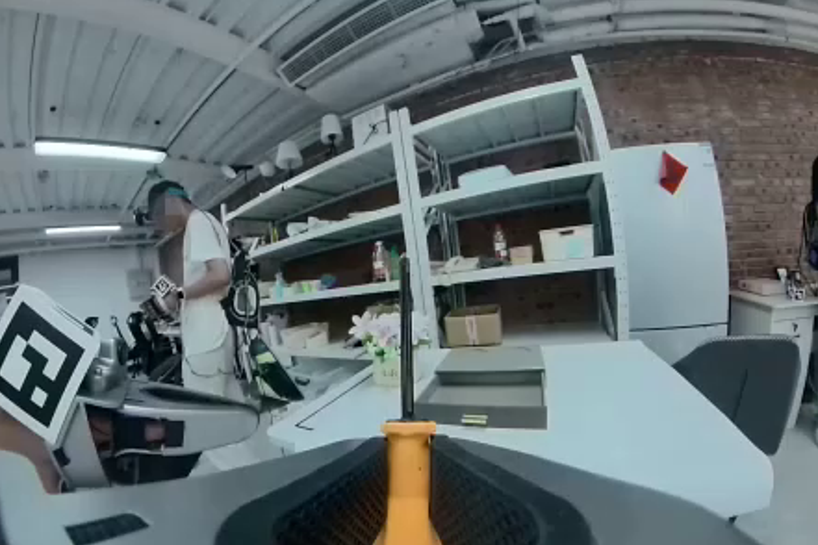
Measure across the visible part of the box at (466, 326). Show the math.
Actual size ≈ 27.6 cm
Edges: (445, 328), (499, 325)
Size in pixels = √((499 − 445)² + (328 − 325)²) = 54 px
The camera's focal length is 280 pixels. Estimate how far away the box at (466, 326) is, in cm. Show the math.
Distance = focal length × actual size ÷ size in pixels = 280 × 27.6 ÷ 54 = 143.1 cm
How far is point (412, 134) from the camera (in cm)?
141.4
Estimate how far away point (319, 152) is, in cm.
250.6
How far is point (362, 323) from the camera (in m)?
0.657
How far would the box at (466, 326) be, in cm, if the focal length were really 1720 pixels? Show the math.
Distance = focal length × actual size ÷ size in pixels = 1720 × 27.6 ÷ 54 = 879.1 cm
